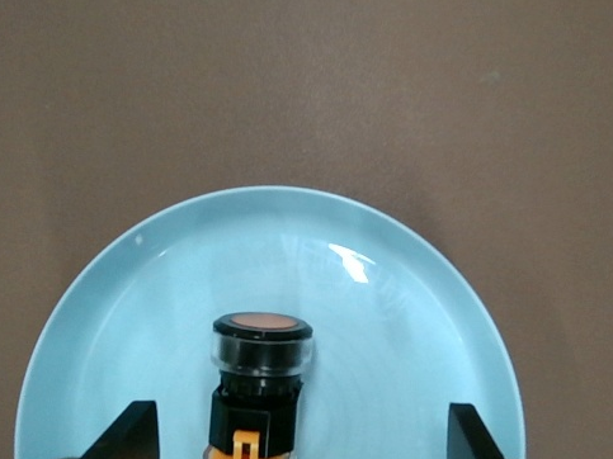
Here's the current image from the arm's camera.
Only counting the approach direction, the pale blue plate at column 154, row 316 is forward of the fingertip plane by 36 mm.
The lateral correction needed for the pale blue plate at column 154, row 316 is to the left.
Compared with the fingertips, the orange switch at column 255, row 416 sits off to the side by 15 mm left.
In my own camera frame, to point at the pale blue plate at column 154, row 316 I have to go up.
